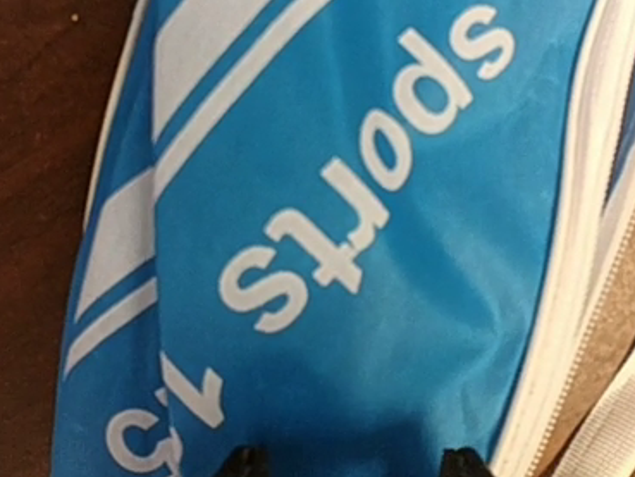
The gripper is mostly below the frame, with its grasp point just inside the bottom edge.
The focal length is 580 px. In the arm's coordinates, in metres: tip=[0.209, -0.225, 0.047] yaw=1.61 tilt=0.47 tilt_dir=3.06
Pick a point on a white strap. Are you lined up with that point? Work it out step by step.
White strap: pixel (606, 450)
Where the gripper would land: (351, 455)
Error right in the image ≈ 0.071 m
Error up in the image ≈ -0.020 m
Image right, in the arm's axes = (cos(yaw), sin(yaw)) = (cos(1.61), sin(1.61)) = (-0.039, 0.999)
Image up, in the arm's axes = (-sin(yaw), cos(yaw)) = (-0.999, -0.039)
Move = error right · image right + error up · image up = 0.071 · (-0.039, 0.999) + (-0.020) · (-0.999, -0.039) = (0.017, 0.072) m
Target = tip + move = (0.209, -0.225) + (0.017, 0.072) = (0.226, -0.153) m
Length of the move = √(0.017² + 0.072²) = 0.074 m
Lined up (within 0.02 m)? 0.074 ≥ 0.02, so no
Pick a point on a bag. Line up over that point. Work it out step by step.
Bag: pixel (405, 59)
Where the gripper would land: (351, 455)
Error right in the image ≈ 0.010 m
Error up in the image ≈ 0.076 m
Image right, in the arm's axes = (cos(yaw), sin(yaw)) = (cos(1.61), sin(1.61)) = (-0.039, 0.999)
Image up, in the arm's axes = (-sin(yaw), cos(yaw)) = (-0.999, -0.039)
Move = error right · image right + error up · image up = 0.010 · (-0.039, 0.999) + 0.076 · (-0.999, -0.039) = (-0.076, 0.007) m
Target = tip + move = (0.209, -0.225) + (-0.076, 0.007) = (0.133, -0.218) m
Length of the move = √((-0.076)² + 0.007²) = 0.076 m
Lined up to begin with (within 0.02 m)? 0.076 ≥ 0.02, so no
